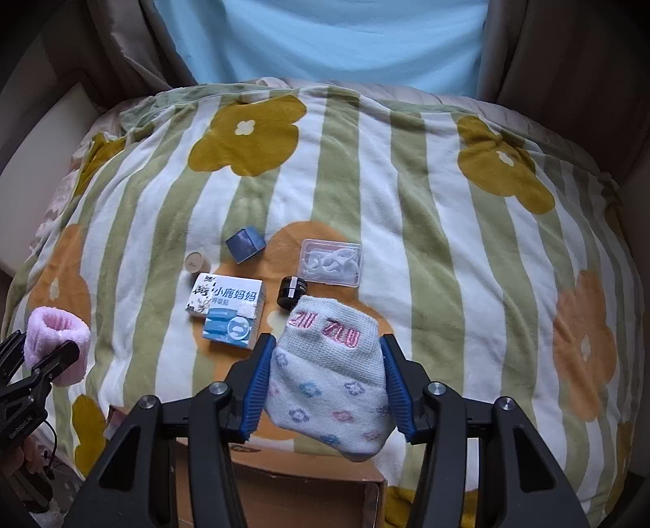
distance camera to the sock at pixel 329,374 ... 9.2 centimetres
pixel 190,117 camera range ... 38.9 centimetres
depth at pixel 306,427 ... 8.6 centimetres
pixel 353,444 camera distance ... 8.3 centimetres
pixel 111,279 depth estimate ... 27.7 centimetres
camera range to pixel 432,400 ... 6.8 centimetres
nearer item, pixel 423,124 vs pixel 380,394 ... pixel 380,394
